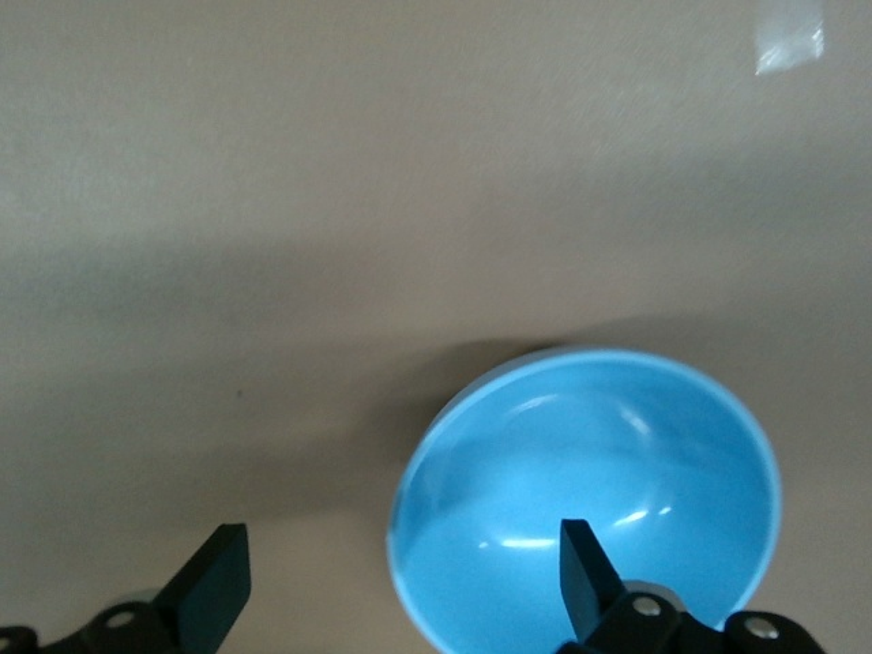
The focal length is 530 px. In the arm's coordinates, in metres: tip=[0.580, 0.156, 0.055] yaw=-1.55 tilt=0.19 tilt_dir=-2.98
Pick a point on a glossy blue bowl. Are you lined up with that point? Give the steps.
Glossy blue bowl: pixel (586, 506)
Spot straight below the gripper: (408, 509)
Gap right in the image ≈ 0.075 m
Gap up in the image ≈ -0.034 m
Image right, in the arm's axes = (cos(yaw), sin(yaw)) = (cos(-1.55), sin(-1.55)) = (0.021, -1.000)
Image up, in the arm's axes = (-sin(yaw), cos(yaw)) = (1.000, 0.021)
Move = gap right * image right + gap up * image up = 0.075 * (0.021, -1.000) + (-0.034) * (1.000, 0.021) = (-0.032, -0.076) m
Goal = tip + move = (0.580, 0.156) + (-0.032, -0.076) = (0.548, 0.080) m
Length of the move = sqrt((-0.032)^2 + (-0.076)^2) = 0.082 m
Lined up (within 0.02 m)? 0.082 >= 0.02, so no
